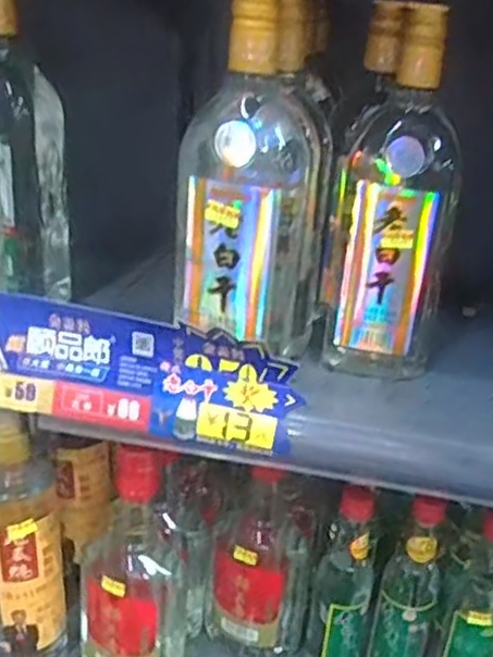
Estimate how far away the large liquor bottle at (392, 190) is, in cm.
52.2
